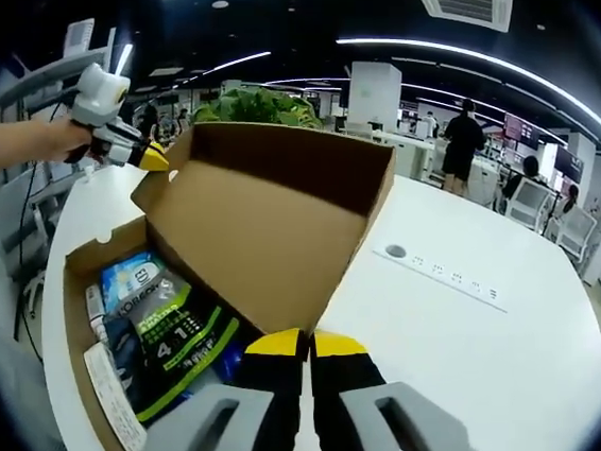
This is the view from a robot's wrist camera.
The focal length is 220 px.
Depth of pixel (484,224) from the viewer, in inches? It's about 20.7 in away.
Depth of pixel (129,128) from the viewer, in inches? Close to 9.4 in.
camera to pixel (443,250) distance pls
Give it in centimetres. Pixel (443,250) sits about 39.2 cm away.
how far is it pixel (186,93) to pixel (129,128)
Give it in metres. I get 6.948 m.
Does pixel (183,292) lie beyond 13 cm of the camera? Yes
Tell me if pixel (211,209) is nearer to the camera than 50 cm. Yes
